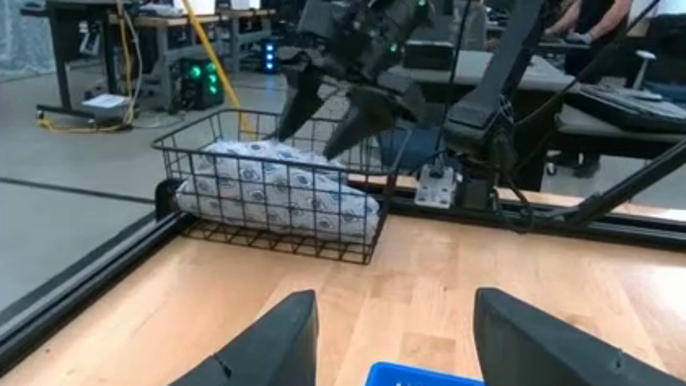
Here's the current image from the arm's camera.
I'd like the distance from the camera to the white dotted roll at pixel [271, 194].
About 60.1 centimetres from the camera.
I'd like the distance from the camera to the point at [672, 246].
About 69.2 centimetres from the camera.
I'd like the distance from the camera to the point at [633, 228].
About 71.6 centimetres from the camera.
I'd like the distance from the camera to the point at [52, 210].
About 264.7 centimetres from the camera.
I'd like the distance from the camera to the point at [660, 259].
About 66.3 centimetres from the camera.
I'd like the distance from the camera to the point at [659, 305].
About 55.9 centimetres from the camera.
